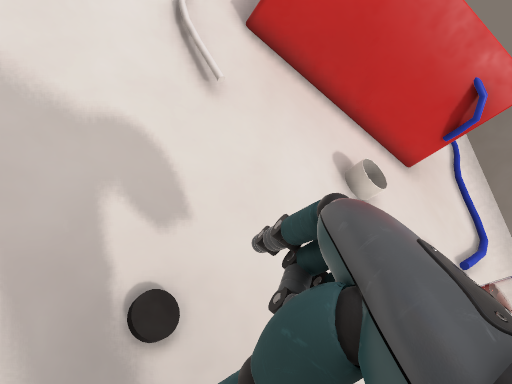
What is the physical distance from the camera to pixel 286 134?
45.5 centimetres

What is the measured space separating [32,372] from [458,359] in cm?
20.6

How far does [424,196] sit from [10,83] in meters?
0.68

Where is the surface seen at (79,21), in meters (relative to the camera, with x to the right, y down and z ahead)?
(-0.180, -0.174, 0.326)

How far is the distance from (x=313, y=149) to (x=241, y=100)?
13.1 cm

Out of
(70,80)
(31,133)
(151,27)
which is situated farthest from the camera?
(151,27)

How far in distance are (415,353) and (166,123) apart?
305 millimetres

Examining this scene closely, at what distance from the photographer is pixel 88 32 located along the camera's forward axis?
0.33 m

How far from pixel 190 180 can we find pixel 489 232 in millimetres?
814

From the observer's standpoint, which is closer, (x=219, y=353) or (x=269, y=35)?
(x=219, y=353)

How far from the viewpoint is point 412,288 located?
0.08m

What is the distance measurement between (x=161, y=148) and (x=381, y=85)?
1.424 feet

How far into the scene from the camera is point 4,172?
0.21m

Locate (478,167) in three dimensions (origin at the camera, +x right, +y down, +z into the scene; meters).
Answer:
(0.759, -0.084, 1.089)

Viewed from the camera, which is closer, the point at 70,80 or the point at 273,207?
the point at 70,80

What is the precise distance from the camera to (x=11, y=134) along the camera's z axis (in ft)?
0.76

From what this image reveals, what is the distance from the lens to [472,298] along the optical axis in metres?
0.08

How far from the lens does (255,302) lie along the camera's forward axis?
282 millimetres

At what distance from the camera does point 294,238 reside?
16.7cm

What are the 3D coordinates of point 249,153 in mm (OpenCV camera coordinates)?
(-8, -46, 383)

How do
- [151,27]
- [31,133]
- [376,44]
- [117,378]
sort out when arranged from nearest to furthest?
[117,378] → [31,133] → [151,27] → [376,44]

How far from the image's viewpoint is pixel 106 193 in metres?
0.25

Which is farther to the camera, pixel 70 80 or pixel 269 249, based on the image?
pixel 70 80
